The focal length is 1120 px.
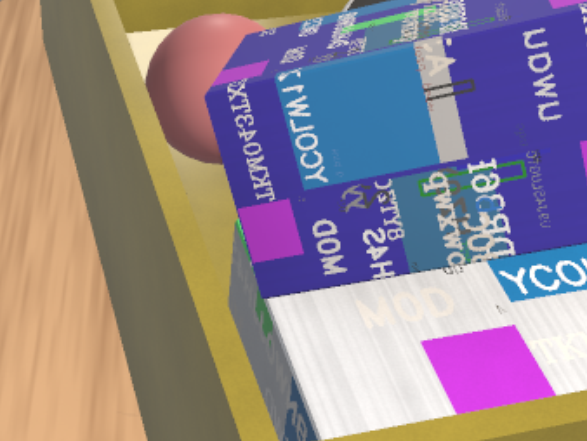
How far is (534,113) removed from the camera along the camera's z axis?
308 mm

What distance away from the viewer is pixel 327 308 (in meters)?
0.339

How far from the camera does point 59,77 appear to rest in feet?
1.679

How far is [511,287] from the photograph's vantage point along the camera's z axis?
35.3cm

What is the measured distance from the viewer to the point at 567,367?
13.06 inches
